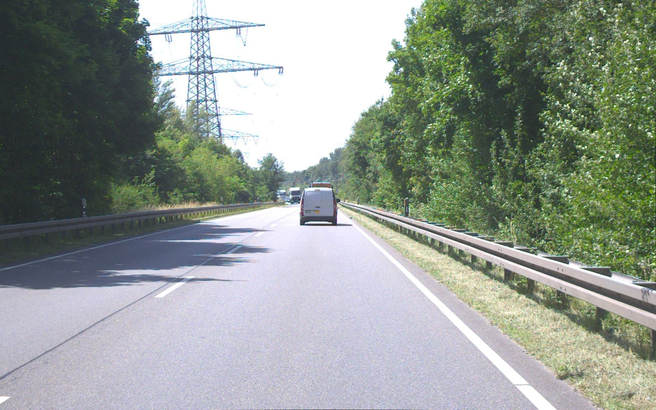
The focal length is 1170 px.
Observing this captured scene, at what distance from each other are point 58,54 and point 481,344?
64.7 ft

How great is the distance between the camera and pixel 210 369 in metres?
9.98

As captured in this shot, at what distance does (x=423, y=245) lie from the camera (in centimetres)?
3038

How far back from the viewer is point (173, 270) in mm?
22169

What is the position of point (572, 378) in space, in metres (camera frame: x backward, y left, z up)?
(-9.25, -1.95, -1.40)

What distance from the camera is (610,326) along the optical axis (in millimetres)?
11709

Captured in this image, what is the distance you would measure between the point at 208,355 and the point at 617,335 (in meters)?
3.98

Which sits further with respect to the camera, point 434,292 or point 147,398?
point 434,292

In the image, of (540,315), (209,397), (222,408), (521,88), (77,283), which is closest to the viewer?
(222,408)

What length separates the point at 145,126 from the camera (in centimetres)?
4680

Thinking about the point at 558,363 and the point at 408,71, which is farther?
the point at 408,71

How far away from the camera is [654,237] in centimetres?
1512

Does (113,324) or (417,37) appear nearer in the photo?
(113,324)

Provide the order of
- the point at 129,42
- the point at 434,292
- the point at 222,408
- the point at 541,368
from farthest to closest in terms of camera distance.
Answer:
1. the point at 129,42
2. the point at 434,292
3. the point at 541,368
4. the point at 222,408

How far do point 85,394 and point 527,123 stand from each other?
26.9 m

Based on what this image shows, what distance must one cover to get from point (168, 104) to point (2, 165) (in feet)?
55.8

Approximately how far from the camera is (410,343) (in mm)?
11655

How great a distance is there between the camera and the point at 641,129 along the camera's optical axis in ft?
54.4

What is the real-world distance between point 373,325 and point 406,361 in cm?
293

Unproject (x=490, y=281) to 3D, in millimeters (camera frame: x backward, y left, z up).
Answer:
(-18383, -2578, -1256)

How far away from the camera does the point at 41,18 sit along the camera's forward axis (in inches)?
1132

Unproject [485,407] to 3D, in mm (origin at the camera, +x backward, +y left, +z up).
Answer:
(-8242, -1124, -1447)

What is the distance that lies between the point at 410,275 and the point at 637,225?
5524 millimetres
